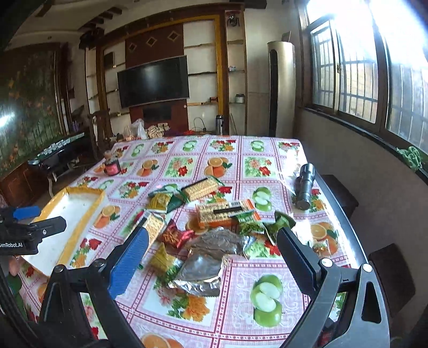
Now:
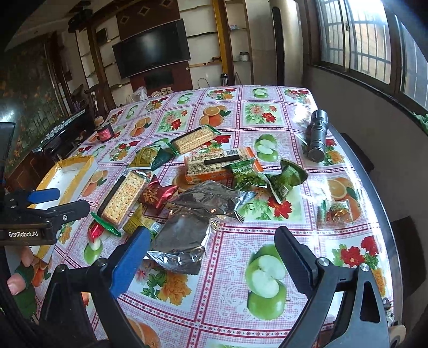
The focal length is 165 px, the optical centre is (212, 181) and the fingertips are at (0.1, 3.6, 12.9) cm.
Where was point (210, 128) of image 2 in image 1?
[215, 180]
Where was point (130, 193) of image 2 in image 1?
[152, 233]
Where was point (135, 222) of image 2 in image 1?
[161, 259]
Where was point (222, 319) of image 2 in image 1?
[235, 329]
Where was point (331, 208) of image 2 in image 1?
[313, 246]
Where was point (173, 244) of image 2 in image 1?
[196, 275]
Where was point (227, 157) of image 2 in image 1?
[232, 208]
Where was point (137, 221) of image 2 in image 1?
[163, 257]
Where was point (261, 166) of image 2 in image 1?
[258, 216]
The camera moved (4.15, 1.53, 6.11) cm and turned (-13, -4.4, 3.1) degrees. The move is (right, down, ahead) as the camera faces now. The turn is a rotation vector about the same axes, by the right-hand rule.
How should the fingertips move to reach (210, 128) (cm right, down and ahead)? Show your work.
In image 1: (215, 180)
Lens distortion: small
With the camera's turn undone = (215, 180) rotated by (13, 4.4, -3.1) degrees = (227, 141)
Disparity in x = 227 - 210 = 17 px
Pixels from centre = 227 - 212 = 15 px
Depth = (focal length * move right - pixels from centre * move ahead) / disparity = (165 * 4.15 - 15 * 6.11) / 17 = (684.75 - 91.65) / 17 = 593.1 / 17 = 34.9 cm
Right of the camera ~ -0.5 cm
Down from the camera ~ -11.4 cm
From the fingertips = (right, down, depth) - fingertips = (-0.5, -11.4, 34.9) - (0.1, 3.6, 12.9) = (-0.6, -15.0, 22.0) cm
Is that point where the fingertips would close? no
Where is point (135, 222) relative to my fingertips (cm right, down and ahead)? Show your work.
In image 1: (161, 259)
Lens distortion: large, but it has little effect on this depth
With the camera's turn undone = (161, 259) rotated by (13, 4.4, -3.1) degrees = (181, 218)
Disparity in x = 181 - 135 = 46 px
Pixels from centre = 181 - 212 = -31 px
Depth = (focal length * move right - pixels from centre * move ahead) / disparity = (165 * 4.15 - (-31) * 6.11) / 46 = (684.75 - (-189.41)) / 46 = 874.16 / 46 = 19.0 cm
Right of the camera ~ -9.8 cm
Down from the camera ~ 5.3 cm
From the fingertips = (right, down, depth) - fingertips = (-9.8, 5.3, 19.0) - (0.1, 3.6, 12.9) = (-9.9, 1.7, 6.1) cm
Is that point where the fingertips would close? no
